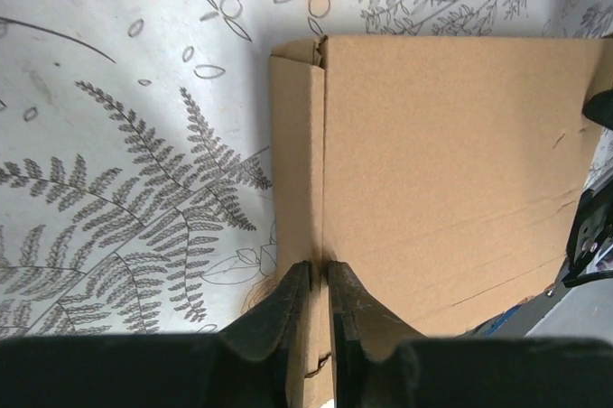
fingertips → the box located at (434, 135) (inches)	2.7
